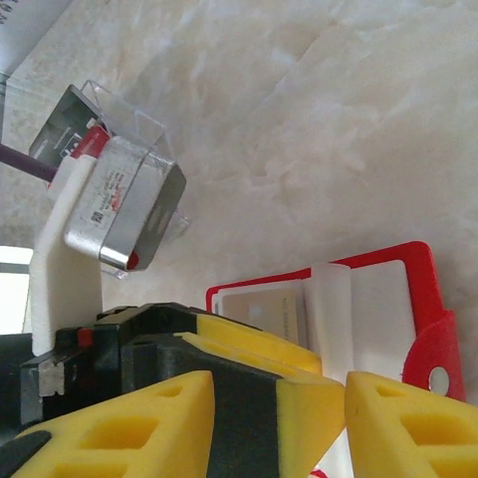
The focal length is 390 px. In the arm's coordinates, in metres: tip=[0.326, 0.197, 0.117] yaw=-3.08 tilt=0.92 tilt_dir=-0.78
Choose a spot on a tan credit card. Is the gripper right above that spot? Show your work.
Tan credit card: pixel (270, 311)
Going straight down, the gripper lands at: (401, 363)
Offset right in the image: about -0.085 m
Offset up in the image: about 0.020 m
Image right, in the arm's axes = (cos(yaw), sin(yaw)) = (cos(-3.08), sin(-3.08)) = (-0.998, -0.062)
Image up, in the arm's axes = (-sin(yaw), cos(yaw)) = (0.062, -0.998)
Move = offset right * image right + offset up * image up = -0.085 * (-0.998, -0.062) + 0.020 * (0.062, -0.998) = (0.086, -0.015) m
New position = tip + move = (0.326, 0.197) + (0.086, -0.015) = (0.412, 0.182) m
Distance to move = sqrt(0.086^2 + (-0.015)^2) = 0.087 m
Lined up (within 0.02 m)? 0.087 >= 0.02, so no
